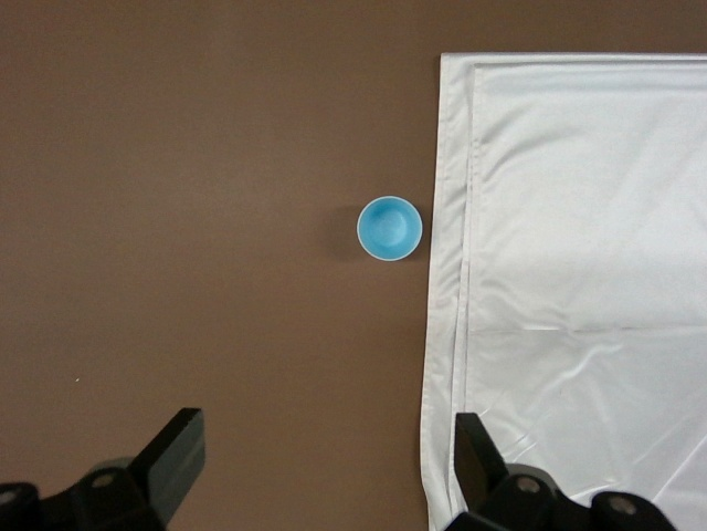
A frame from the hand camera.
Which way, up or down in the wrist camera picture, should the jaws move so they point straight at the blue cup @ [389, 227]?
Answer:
up
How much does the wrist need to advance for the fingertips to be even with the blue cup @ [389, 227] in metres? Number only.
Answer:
0.425
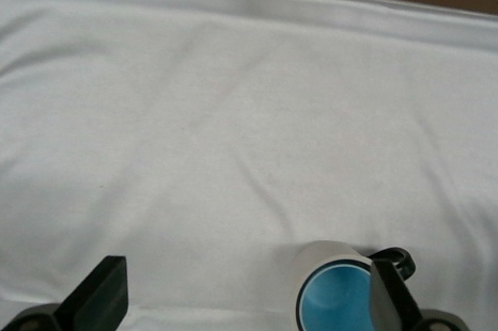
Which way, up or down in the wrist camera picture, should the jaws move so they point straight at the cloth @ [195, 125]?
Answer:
up
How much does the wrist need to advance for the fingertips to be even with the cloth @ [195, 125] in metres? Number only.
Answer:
0.282
